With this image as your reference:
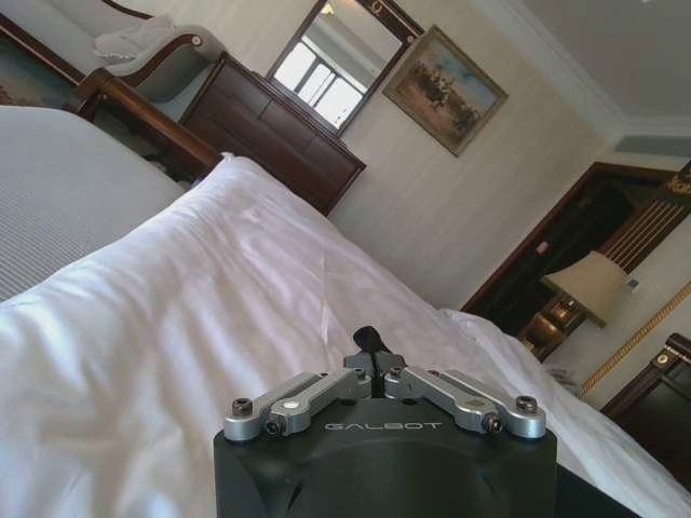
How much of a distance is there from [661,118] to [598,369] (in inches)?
80.68

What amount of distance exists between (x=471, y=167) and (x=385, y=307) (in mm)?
2783

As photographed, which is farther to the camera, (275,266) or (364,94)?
(364,94)

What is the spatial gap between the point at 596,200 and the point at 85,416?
3.935m

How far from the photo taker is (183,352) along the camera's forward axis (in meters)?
0.404

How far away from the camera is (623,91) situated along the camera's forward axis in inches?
123.94

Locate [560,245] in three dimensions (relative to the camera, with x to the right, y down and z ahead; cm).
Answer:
(179.1, -16.7, 357.0)

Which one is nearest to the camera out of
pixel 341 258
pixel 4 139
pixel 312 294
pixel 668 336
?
pixel 312 294

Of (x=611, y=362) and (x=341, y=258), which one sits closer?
(x=341, y=258)

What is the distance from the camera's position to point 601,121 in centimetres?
346.0

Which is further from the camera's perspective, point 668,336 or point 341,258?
point 668,336

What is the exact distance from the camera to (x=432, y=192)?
3.530 meters

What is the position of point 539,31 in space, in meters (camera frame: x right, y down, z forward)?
(1.441, -1.764, 3.183)

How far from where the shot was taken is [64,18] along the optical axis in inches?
103.04

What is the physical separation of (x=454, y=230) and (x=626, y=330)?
1.596 metres

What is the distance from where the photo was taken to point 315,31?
304.5 cm

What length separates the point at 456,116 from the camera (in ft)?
10.976

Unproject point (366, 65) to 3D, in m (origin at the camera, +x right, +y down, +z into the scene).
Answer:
(0.137, -1.490, 3.153)

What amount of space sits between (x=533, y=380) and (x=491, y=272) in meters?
2.458

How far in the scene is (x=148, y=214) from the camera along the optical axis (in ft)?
3.391

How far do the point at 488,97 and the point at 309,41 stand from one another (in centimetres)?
143.9

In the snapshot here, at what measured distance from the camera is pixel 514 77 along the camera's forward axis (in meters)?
3.299

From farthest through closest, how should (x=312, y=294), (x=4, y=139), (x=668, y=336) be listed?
(x=668, y=336), (x=4, y=139), (x=312, y=294)
